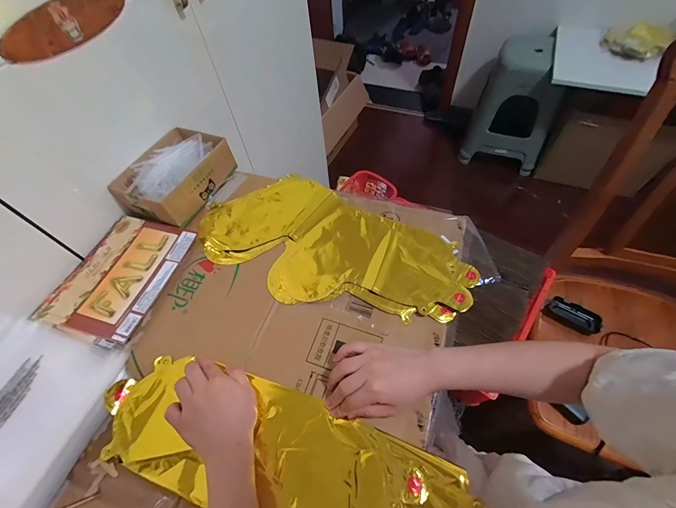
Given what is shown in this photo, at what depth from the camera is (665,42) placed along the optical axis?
1490 millimetres

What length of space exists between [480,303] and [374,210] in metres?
0.345

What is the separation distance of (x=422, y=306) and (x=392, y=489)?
0.219 m

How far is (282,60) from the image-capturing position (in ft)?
3.687

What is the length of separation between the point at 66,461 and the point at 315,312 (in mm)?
340

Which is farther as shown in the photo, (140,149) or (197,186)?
(140,149)

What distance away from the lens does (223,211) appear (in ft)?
1.880

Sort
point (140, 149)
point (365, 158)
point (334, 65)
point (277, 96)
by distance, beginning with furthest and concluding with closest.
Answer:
point (365, 158) > point (334, 65) > point (277, 96) > point (140, 149)

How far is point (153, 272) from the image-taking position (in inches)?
19.75

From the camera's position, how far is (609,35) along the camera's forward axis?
140.3 cm

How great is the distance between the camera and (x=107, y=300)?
0.476 metres

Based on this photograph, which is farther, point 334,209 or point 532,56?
point 532,56

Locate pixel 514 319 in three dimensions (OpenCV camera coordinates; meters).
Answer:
(0.384, 0.143, 0.668)

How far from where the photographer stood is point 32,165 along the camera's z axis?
0.519 metres

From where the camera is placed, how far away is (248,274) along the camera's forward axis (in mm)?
495

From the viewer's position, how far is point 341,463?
0.349 meters

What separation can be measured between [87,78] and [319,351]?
2.076 feet

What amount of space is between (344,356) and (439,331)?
0.462 feet

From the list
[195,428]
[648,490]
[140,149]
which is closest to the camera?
[648,490]

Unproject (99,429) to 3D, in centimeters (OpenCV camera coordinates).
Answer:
(-29.8, 21.9, 38.4)

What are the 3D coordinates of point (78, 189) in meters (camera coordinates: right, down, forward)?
(-0.483, -0.120, 0.571)

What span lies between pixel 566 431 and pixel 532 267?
35.6cm
